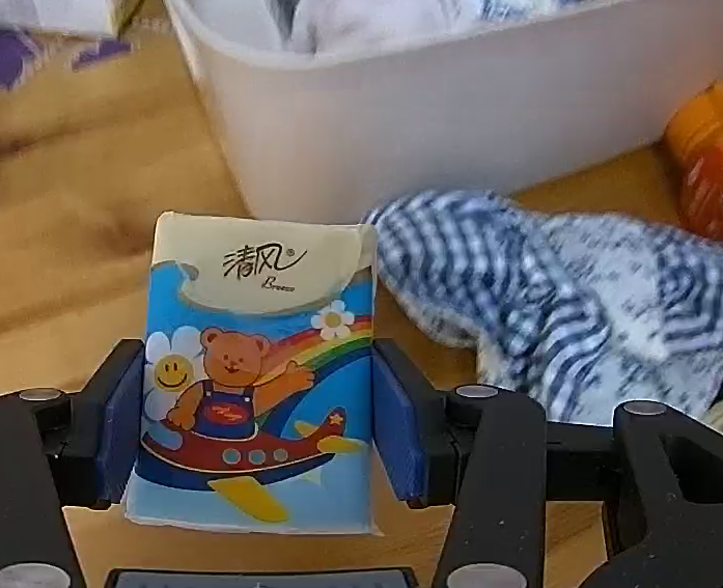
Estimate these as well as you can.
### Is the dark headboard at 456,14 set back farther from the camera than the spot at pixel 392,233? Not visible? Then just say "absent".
absent

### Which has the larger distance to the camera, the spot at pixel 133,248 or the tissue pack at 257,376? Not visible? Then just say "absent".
the spot at pixel 133,248

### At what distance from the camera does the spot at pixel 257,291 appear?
0.138 metres

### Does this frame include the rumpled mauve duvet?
no

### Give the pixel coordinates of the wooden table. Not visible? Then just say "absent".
76,168

